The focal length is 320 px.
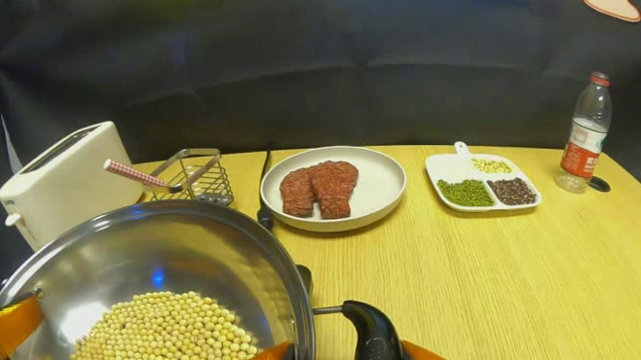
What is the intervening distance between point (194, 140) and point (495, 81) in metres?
0.596

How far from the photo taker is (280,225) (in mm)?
393

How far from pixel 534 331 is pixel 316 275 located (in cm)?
23.3

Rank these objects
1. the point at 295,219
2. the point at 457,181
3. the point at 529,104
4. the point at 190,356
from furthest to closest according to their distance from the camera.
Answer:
the point at 529,104 > the point at 457,181 > the point at 295,219 > the point at 190,356

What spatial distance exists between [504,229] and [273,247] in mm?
309

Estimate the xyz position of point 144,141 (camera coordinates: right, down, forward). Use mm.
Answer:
(-390, -109, 616)

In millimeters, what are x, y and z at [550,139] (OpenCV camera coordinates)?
(468, -113, 513)

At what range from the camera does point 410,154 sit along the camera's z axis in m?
0.539

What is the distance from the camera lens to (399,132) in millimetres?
566

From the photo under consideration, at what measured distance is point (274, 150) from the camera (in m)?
0.611

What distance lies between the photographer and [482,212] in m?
0.372

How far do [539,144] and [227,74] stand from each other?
0.625 m

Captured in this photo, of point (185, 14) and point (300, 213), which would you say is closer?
point (300, 213)

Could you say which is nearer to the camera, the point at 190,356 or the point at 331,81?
the point at 190,356

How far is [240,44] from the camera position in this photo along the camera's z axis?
1.628 feet

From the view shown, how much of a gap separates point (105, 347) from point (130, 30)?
0.619 metres

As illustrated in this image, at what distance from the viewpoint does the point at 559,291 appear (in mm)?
237

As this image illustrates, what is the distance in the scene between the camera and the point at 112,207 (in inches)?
16.14

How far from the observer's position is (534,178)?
1.419 ft

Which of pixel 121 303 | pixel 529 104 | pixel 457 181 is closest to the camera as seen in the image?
pixel 121 303

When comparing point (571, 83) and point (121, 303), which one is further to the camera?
point (571, 83)

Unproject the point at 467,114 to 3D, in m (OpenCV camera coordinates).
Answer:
(0.267, -0.146, 0.525)

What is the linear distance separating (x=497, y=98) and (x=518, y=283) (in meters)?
0.399
